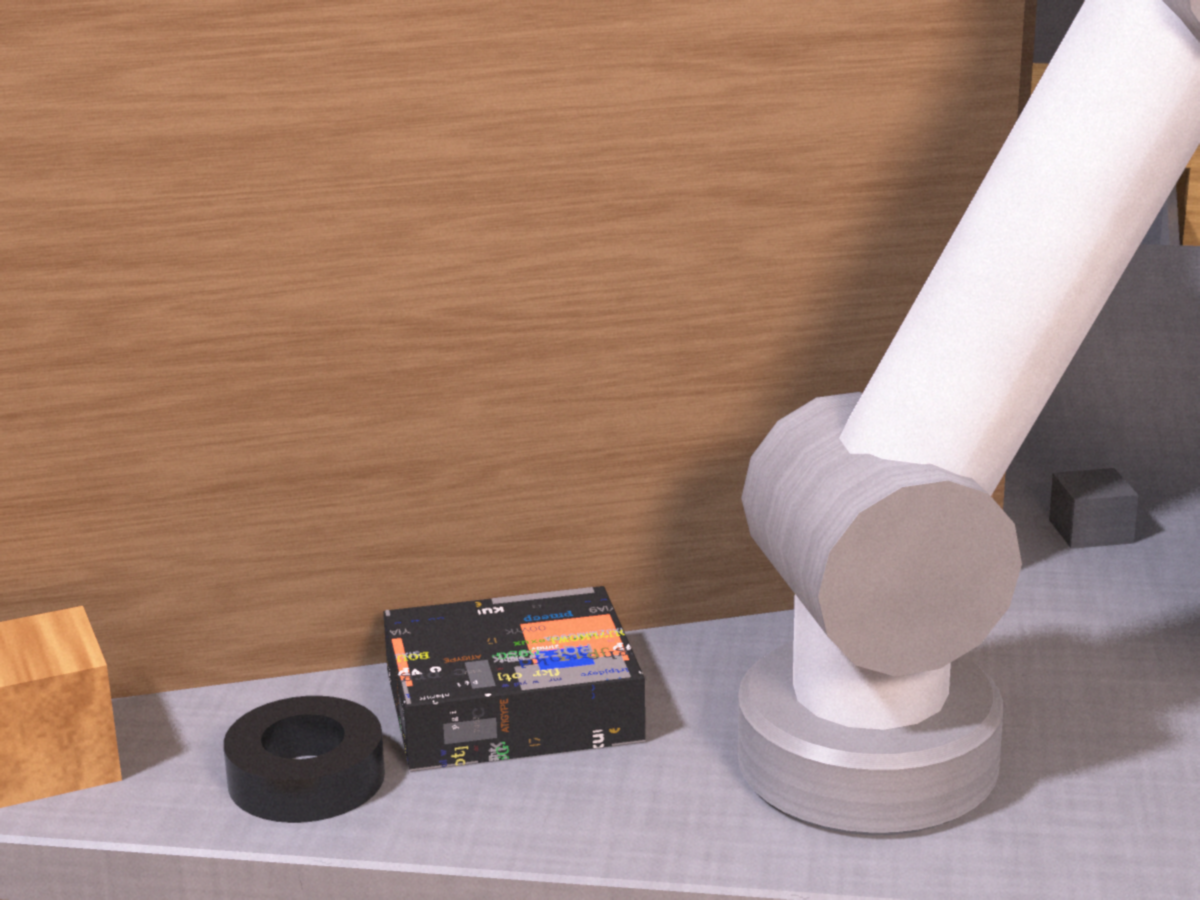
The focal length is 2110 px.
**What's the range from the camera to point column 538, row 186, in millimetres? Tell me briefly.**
826 mm.

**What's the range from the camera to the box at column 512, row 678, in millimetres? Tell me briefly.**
822 mm.

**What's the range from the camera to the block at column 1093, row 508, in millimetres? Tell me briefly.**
973 mm.

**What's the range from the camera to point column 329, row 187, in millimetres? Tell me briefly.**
807 mm.

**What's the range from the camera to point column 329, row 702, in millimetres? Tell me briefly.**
830 mm.

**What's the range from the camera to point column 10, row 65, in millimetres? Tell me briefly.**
762 mm.

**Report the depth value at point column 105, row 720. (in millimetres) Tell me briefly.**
Its depth is about 804 mm.

